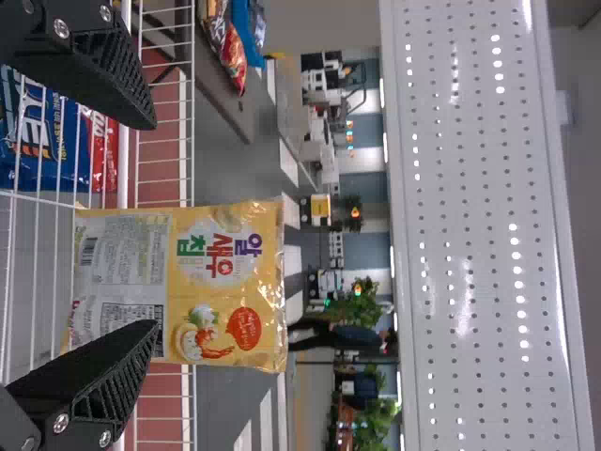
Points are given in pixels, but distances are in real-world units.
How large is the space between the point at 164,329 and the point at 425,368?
0.917ft

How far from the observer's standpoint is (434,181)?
0.423m

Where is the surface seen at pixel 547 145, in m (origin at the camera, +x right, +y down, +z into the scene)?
(0.271, -0.088, 0.409)

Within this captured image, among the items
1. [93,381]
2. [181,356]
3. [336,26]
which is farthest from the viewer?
[336,26]

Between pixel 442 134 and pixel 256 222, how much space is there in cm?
23.5

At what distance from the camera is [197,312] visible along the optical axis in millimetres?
375

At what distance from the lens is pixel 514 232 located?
0.404m

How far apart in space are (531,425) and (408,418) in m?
0.124

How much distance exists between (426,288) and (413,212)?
0.087 m

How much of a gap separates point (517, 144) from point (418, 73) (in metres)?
0.139

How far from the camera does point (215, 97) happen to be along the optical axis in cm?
133.0

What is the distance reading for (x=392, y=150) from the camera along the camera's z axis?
432 mm

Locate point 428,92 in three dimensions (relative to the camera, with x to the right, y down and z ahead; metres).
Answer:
(0.145, -0.154, 0.432)

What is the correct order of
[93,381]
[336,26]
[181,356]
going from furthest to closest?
[336,26] > [181,356] > [93,381]

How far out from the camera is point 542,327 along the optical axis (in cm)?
38.8

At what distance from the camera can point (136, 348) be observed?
111 mm

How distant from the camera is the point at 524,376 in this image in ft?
1.264

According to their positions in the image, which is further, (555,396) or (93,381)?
(555,396)

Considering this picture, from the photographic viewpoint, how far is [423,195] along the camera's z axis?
42.3 cm

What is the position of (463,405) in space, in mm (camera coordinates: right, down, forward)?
(168, 194, 390)

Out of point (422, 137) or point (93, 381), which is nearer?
point (93, 381)

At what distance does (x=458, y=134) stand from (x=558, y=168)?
0.112m

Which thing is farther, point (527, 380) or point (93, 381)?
point (527, 380)
